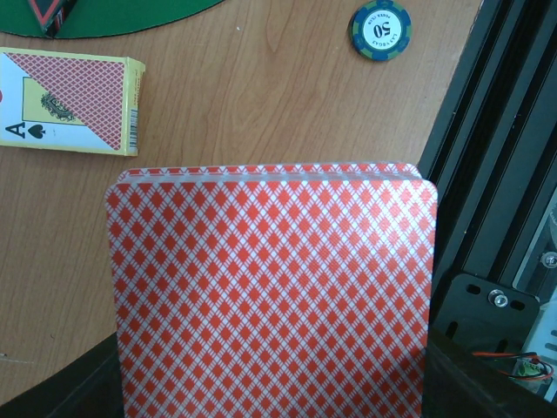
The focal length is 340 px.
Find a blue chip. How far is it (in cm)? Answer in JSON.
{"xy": [381, 25], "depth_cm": 22.9}
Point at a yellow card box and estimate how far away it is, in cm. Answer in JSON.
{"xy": [68, 102], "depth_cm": 22.5}
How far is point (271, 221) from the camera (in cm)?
6.4
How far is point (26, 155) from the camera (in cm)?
25.0
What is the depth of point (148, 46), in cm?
24.0
